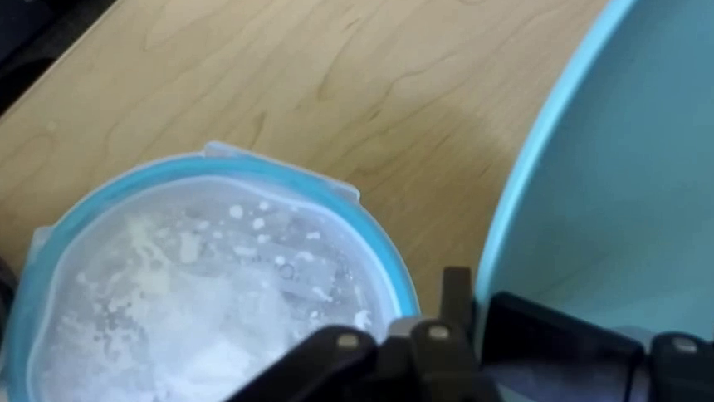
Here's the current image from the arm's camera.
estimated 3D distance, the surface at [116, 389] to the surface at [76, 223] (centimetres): 7
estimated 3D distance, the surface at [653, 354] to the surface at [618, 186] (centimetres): 5
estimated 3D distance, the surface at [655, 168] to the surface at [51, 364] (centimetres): 22
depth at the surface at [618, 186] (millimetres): 158
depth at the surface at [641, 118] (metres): 0.15
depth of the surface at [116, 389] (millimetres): 236
